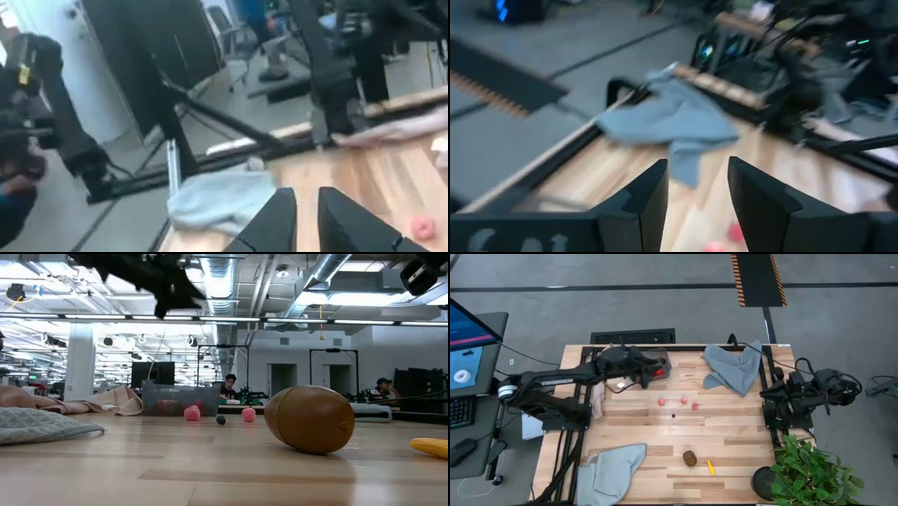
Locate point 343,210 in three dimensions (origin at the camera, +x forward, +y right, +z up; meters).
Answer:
(0.086, 0.027, -0.019)

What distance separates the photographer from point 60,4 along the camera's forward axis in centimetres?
422.7

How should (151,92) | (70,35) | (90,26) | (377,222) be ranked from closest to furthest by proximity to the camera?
(377,222) < (151,92) < (90,26) < (70,35)

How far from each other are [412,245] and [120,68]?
12.856 feet

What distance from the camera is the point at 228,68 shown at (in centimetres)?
538.9

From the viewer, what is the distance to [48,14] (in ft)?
13.599

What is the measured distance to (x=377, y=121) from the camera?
2.750ft

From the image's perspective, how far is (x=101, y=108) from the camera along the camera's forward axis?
14.527 feet

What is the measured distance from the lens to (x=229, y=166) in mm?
898

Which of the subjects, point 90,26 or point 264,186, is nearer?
point 264,186

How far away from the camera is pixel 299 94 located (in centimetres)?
121.5

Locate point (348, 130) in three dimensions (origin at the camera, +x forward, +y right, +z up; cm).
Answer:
(81.7, 26.5, -0.9)

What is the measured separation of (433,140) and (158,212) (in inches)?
23.53

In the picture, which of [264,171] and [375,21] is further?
[264,171]

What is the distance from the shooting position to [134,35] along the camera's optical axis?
0.835 m

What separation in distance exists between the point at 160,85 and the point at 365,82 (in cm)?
66.3

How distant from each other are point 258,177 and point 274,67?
65.7 cm

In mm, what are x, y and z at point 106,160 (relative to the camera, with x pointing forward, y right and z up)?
(1006, -287, -86)

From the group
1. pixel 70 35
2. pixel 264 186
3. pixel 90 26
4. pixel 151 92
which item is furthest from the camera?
pixel 70 35

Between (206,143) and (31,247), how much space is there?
8.168ft

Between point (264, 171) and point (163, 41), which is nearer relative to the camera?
point (264, 171)

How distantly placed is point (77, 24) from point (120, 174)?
368.8 cm

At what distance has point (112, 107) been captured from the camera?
175.81 inches
